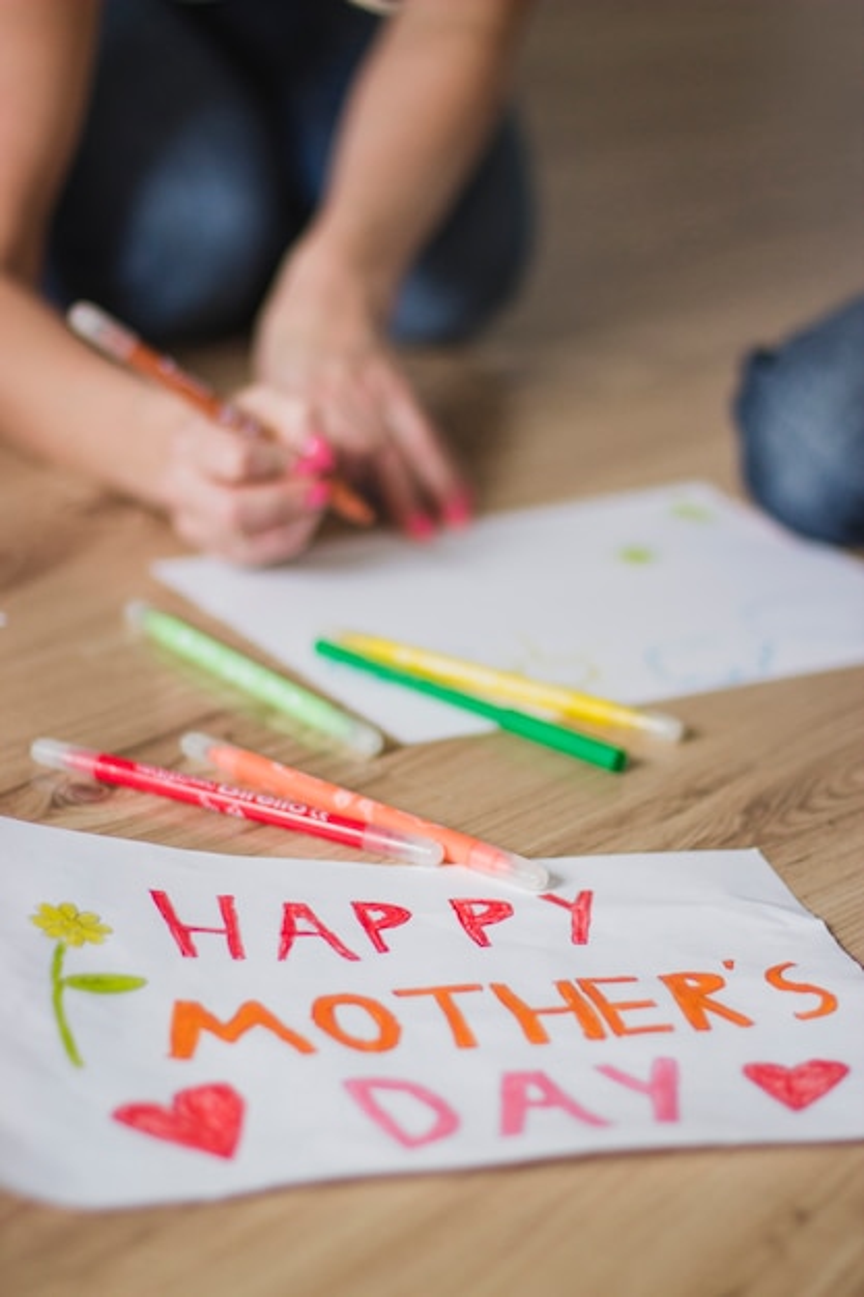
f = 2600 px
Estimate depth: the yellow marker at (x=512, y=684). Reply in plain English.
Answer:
Looks like 40.6 inches.
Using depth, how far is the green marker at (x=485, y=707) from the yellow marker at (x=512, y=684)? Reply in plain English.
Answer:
Around 1.0 inches, point to point.
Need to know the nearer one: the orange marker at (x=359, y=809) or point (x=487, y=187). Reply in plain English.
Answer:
I'd say the orange marker at (x=359, y=809).
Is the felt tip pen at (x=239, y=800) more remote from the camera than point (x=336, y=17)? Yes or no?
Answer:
no
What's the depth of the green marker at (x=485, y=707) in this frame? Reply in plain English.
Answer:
The depth is 39.8 inches.
